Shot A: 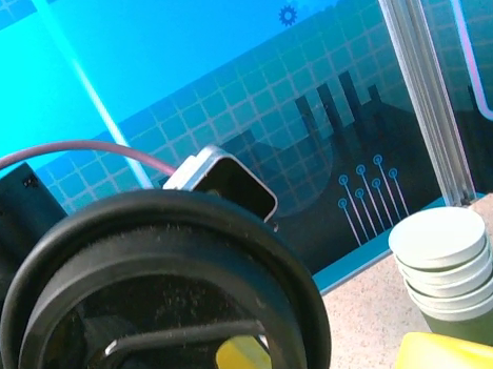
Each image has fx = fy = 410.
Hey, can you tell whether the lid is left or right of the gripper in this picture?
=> right
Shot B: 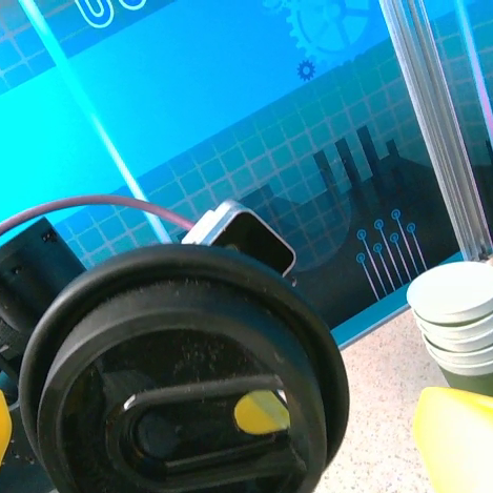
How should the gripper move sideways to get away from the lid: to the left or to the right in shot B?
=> left
